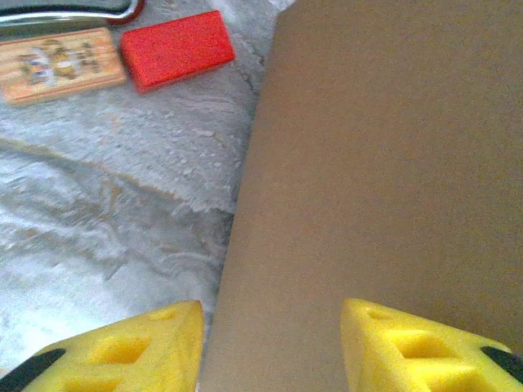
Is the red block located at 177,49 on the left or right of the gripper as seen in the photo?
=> left
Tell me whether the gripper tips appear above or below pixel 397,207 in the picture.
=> Below
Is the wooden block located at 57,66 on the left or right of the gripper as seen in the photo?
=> left
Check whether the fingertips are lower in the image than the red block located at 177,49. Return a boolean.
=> True
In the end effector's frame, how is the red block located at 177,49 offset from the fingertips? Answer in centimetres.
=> 5.3 to the left, 6.9 up, 13.0 forward
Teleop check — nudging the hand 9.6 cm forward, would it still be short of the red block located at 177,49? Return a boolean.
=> True
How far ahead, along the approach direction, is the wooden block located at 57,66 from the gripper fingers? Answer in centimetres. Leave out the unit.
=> 11.1
